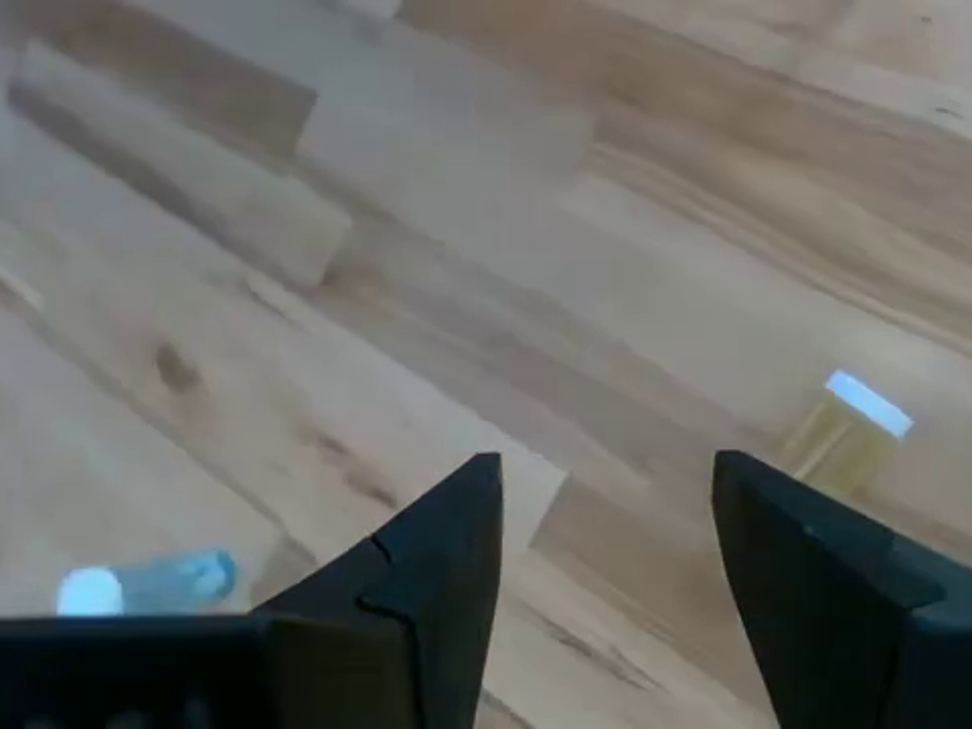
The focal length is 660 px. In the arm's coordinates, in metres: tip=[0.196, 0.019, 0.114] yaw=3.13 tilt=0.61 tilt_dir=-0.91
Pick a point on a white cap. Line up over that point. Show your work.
White cap: at (90, 596)
Going straight down, the gripper lands at: (734, 453)
Offset right in the image ≈ -0.227 m
Offset up in the image ≈ -0.056 m
Image right, in the arm's axes = (cos(yaw), sin(yaw)) = (cos(3.13), sin(3.13)) = (-1.000, 0.012)
Image up, in the arm's axes = (-sin(yaw), cos(yaw)) = (-0.012, -1.000)
Move = offset right × image right + offset up × image up = -0.227 × (-1.000, 0.012) + (-0.056) × (-0.012, -1.000) = (0.228, 0.053) m
Target = tip + move = (0.196, 0.019) + (0.228, 0.053) = (0.424, 0.072) m
Length of the move = √(0.228² + 0.053²) = 0.234 m
Already lined up (within 0.02 m)? 0.234 ≥ 0.02, so no
